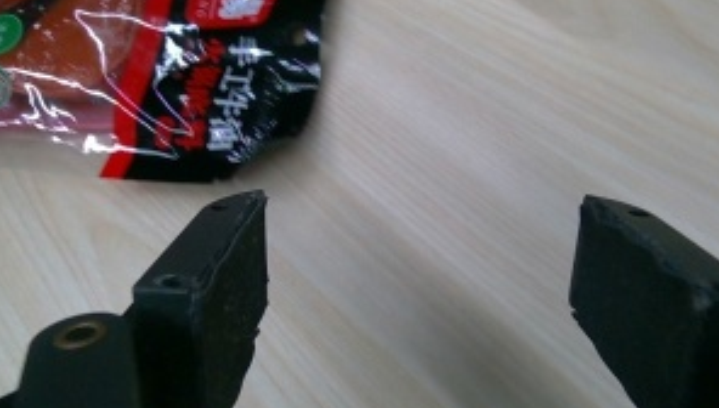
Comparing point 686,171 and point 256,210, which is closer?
point 256,210

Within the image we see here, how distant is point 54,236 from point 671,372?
184 mm

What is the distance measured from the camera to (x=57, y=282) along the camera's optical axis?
0.176 metres

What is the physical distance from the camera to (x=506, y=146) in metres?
0.166

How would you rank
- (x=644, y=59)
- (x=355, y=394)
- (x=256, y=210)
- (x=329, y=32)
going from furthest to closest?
(x=329, y=32), (x=644, y=59), (x=355, y=394), (x=256, y=210)

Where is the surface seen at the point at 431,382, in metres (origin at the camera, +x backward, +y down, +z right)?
(-0.146, 0.049, 0.020)

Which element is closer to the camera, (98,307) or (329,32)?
(98,307)

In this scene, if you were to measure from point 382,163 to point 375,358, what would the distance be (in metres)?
0.060

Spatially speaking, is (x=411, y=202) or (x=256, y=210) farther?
(x=411, y=202)

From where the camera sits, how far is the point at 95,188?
0.611ft

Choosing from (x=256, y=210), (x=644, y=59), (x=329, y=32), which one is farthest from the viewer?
(x=329, y=32)

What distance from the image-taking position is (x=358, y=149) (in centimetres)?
17.4

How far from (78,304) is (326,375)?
0.085 meters

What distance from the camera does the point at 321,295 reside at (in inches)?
6.27

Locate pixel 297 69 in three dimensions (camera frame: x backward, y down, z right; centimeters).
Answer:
(-18.1, -4.6, -2.1)

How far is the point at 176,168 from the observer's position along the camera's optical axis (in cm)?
17.3

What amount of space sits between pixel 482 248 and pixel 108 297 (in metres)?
0.119

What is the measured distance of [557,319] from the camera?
0.146 meters

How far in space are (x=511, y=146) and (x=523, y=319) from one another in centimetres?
5.4

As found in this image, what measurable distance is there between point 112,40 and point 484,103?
5.18 inches

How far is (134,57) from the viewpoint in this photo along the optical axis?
18.5 centimetres

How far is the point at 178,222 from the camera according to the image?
0.577 feet

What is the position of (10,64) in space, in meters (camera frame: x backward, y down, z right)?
(-0.183, -0.049, -0.121)
